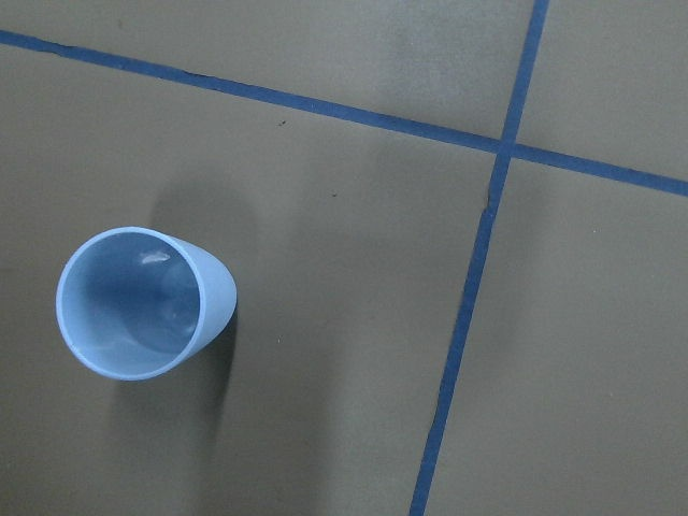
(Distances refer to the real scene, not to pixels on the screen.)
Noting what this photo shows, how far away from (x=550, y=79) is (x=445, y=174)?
10.0 cm

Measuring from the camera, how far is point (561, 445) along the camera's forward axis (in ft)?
1.121

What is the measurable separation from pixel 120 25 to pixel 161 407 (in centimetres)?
28.3

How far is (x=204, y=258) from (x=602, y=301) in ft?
0.875

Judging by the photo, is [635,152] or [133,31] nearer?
[635,152]

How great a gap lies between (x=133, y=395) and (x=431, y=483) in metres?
0.221

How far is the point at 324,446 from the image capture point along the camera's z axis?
0.351 m

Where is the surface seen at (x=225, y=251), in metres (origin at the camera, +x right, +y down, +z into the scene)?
(-0.087, -0.004, 0.358)

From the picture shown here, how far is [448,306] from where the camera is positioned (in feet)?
1.144

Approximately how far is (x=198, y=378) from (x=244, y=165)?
0.158 metres

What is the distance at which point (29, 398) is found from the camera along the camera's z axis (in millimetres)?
363

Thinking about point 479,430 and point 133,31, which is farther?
point 133,31

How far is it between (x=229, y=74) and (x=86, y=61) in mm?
109

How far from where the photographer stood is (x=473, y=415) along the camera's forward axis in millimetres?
346

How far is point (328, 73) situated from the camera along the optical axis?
1.176 ft

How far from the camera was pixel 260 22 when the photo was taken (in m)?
0.362

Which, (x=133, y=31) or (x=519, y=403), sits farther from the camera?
(x=133, y=31)

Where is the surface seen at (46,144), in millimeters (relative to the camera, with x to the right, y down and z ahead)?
(-221, -83, 368)

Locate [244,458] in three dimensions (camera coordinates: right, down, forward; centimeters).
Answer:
(-7.2, 14.4, 35.3)

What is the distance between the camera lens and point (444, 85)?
0.354 meters

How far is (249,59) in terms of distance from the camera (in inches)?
14.25
